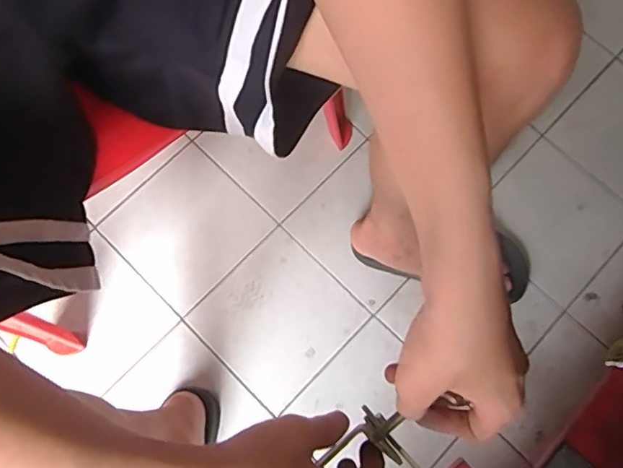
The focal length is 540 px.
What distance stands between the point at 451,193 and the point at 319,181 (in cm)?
60.0

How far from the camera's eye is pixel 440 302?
0.265m

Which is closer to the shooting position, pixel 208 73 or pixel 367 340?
pixel 208 73

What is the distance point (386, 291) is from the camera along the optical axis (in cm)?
78.5

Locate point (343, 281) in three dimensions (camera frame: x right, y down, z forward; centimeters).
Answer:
(4.8, 7.0, 79.7)

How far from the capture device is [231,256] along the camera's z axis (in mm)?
823

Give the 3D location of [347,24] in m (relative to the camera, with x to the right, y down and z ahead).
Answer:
(0.019, -0.109, 0.281)

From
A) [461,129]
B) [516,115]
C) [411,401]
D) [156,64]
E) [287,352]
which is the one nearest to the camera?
[461,129]

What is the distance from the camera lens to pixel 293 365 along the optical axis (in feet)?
2.500

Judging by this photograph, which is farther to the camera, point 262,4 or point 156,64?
point 156,64

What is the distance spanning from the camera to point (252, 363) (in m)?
0.772

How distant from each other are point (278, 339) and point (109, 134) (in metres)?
0.405

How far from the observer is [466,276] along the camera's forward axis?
0.256m

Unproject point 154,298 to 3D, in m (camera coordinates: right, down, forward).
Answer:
(-0.230, 0.095, 0.808)

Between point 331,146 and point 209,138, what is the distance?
0.195 m

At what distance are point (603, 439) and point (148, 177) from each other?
72.7 centimetres

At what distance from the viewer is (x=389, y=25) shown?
0.860 ft

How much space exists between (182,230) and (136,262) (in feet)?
0.268

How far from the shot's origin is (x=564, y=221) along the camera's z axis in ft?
2.621

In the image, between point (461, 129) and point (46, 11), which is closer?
point (461, 129)

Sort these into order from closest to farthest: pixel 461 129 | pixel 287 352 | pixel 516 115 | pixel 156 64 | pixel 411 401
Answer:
pixel 461 129
pixel 411 401
pixel 516 115
pixel 156 64
pixel 287 352

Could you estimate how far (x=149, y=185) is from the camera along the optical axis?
0.874 meters

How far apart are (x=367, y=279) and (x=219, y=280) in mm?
221
